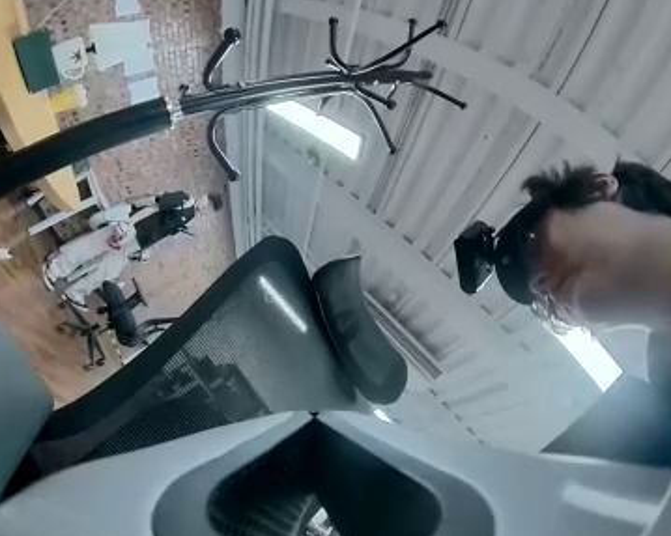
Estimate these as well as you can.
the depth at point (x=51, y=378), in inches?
48.9
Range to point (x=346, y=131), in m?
1.778
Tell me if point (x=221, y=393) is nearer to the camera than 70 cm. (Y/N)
Y
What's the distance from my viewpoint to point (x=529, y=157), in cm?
155.4
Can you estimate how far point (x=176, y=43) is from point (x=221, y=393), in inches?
119.4
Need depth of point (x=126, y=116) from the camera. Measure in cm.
29.2
